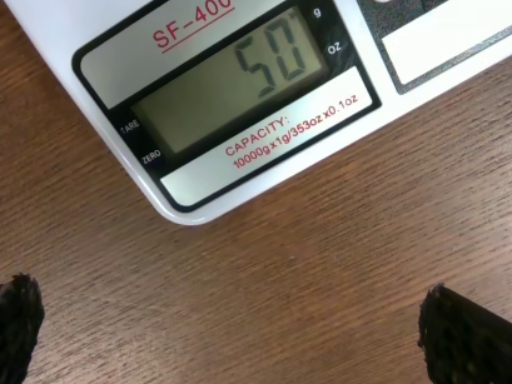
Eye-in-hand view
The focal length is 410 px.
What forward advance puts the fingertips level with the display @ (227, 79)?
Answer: Approx. 0.039 m
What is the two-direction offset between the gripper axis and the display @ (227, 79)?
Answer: Left 0.002 m; up 0.044 m
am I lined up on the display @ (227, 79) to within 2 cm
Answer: No
